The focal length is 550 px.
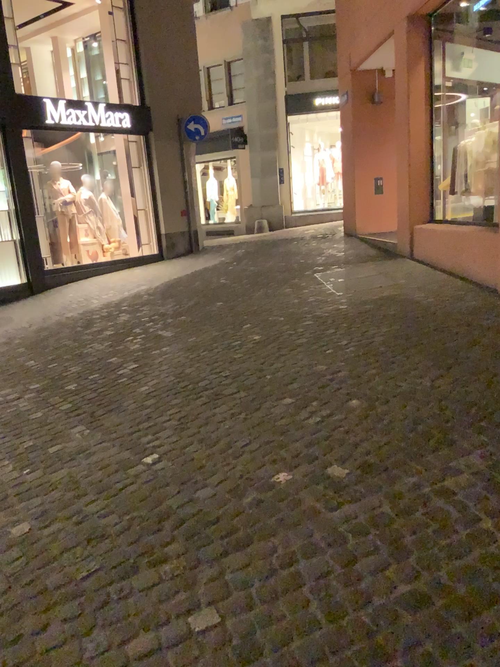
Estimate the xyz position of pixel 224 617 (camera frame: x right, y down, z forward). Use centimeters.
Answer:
(-8, 96, 183)

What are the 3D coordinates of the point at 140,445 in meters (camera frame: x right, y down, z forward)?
(-0.63, 0.69, 3.20)

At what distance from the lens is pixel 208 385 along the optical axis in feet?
13.1

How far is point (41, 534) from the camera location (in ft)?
8.13

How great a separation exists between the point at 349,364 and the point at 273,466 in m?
1.36

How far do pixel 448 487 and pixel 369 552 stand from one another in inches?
20.2

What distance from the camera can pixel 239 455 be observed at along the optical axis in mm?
2906

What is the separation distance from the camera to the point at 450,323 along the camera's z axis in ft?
14.6

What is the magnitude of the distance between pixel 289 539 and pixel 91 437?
169 centimetres

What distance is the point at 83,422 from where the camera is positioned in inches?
145

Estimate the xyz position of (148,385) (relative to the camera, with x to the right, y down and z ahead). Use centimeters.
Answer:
(-76, 45, 419)

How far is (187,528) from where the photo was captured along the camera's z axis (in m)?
2.35

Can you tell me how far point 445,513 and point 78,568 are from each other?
146 centimetres

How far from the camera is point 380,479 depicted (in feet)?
8.05

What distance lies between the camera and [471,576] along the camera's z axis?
71.8 inches

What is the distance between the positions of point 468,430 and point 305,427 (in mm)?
854

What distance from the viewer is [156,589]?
6.61ft

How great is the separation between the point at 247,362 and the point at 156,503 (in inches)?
73.8
